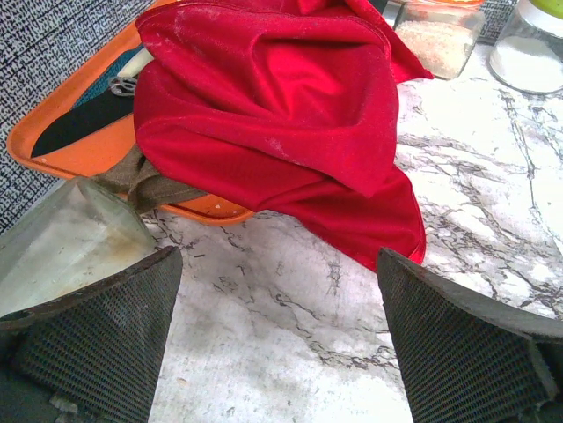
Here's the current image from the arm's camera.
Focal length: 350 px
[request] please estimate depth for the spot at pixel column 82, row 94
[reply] ~32.1 cm
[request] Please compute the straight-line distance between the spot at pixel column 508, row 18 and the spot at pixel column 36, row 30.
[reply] ~46.4 cm
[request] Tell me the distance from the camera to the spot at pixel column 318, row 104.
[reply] ~25.2 cm
